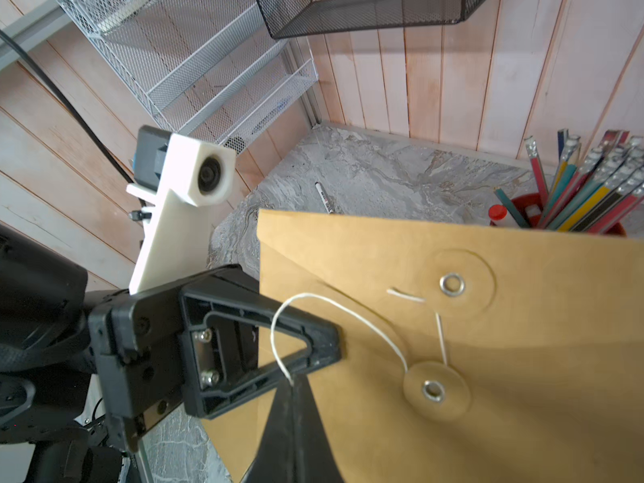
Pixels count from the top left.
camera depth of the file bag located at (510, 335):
0.10 m.
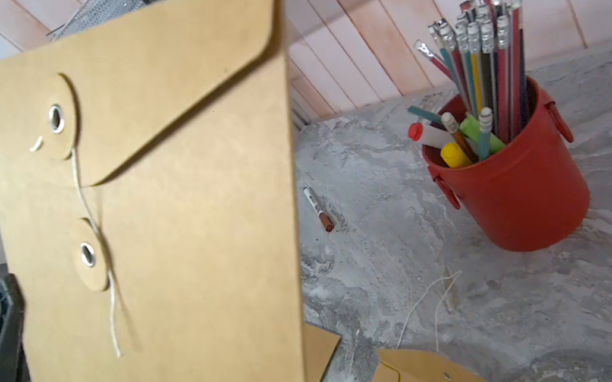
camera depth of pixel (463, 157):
0.32 m.
